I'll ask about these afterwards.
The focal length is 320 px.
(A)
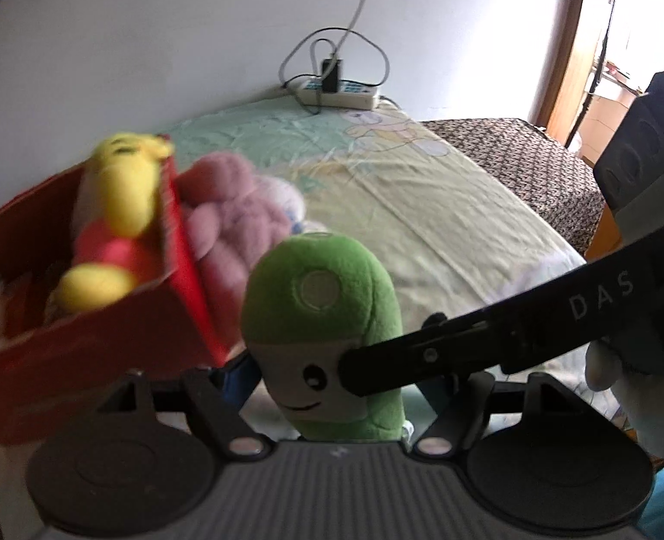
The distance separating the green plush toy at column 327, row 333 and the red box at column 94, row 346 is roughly 135 mm.
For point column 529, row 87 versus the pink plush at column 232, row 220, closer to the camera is the pink plush at column 232, row 220.
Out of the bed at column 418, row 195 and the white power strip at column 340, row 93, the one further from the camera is the white power strip.
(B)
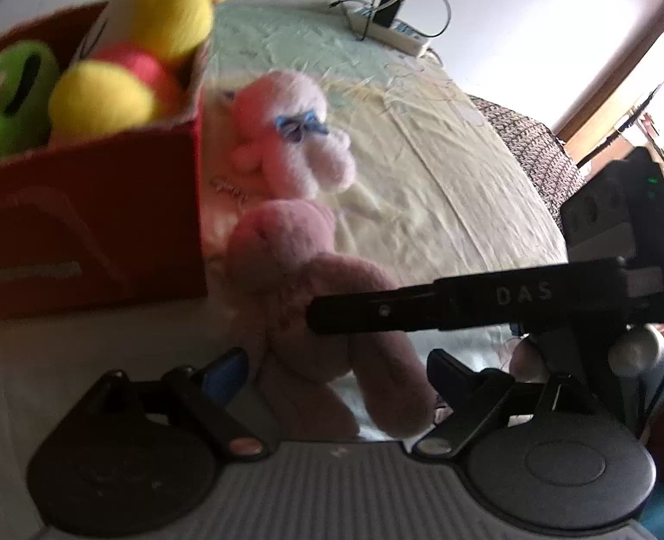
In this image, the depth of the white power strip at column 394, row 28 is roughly 473 mm.
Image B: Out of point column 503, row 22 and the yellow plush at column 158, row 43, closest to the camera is the yellow plush at column 158, row 43.
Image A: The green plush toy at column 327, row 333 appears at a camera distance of 113 mm.
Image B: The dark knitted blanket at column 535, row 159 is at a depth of 759 mm.
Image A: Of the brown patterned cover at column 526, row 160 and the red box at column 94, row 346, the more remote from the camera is the brown patterned cover.
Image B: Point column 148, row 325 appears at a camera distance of 171 mm.
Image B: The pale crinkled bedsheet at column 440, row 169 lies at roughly 336 mm from the camera.
